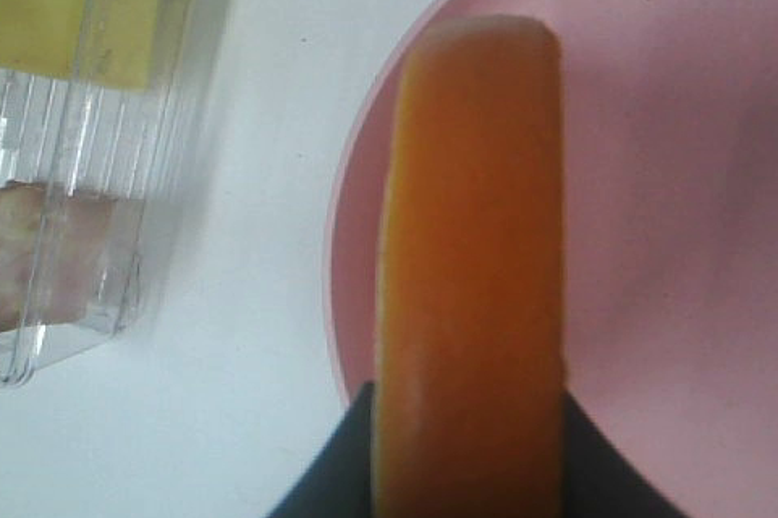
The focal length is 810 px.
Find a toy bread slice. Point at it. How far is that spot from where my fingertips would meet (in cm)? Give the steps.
Where the fingertips would meet: at (443, 436), depth ≈ 12.0 cm
Toy bread slice: at (471, 245), depth ≈ 8.0 cm
Ahead = object depth - fingertip depth = 8.0 - 12.0 = -4.0 cm
Right of the fingertips ≈ 0.3 cm
Down from the fingertips ≈ -2.9 cm
Straight-line distance = sqrt(ahead^2 + right^2 + down^2) = sqrt((-4.0)^2 + 0.3^2 + (-2.9)^2) = 4.9 cm
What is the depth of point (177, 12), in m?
0.288
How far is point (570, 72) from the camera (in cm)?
24.4
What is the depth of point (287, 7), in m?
0.279
